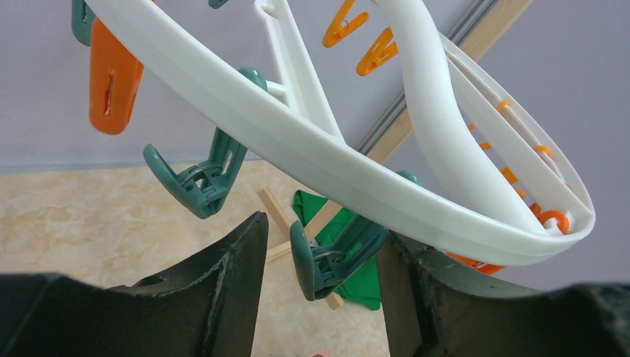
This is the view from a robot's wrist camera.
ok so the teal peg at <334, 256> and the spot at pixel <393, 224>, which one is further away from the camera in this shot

the teal peg at <334, 256>

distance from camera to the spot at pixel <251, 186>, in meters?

around 0.680 meters

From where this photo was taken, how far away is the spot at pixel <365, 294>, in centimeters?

around 60.7 centimeters

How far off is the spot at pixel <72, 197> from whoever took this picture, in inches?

around 19.1 inches

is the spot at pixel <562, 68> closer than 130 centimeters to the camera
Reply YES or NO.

YES

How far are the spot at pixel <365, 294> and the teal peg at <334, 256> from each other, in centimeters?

around 53.6 centimeters

